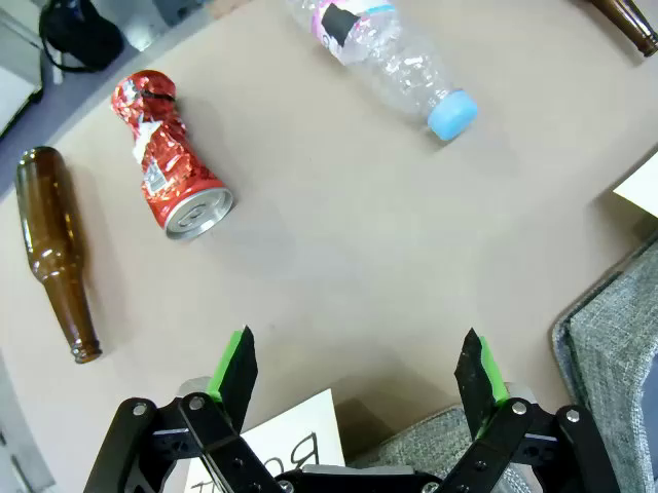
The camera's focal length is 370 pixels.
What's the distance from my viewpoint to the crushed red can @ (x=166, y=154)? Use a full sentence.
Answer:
The camera sees the crushed red can @ (x=166, y=154) at a depth of 22.0cm.
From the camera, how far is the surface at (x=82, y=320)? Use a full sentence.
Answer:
The surface at (x=82, y=320) has a depth from the camera of 24.4cm.
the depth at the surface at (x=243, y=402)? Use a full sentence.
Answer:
The camera sees the surface at (x=243, y=402) at a depth of 11.9cm.
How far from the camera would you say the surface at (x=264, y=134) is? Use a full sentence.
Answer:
The distance between the lens and the surface at (x=264, y=134) is 26.0cm.
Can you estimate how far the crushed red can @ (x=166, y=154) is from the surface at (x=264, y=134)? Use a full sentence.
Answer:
distance from the surface at (x=264, y=134) to the crushed red can @ (x=166, y=154) is roughly 7.4cm
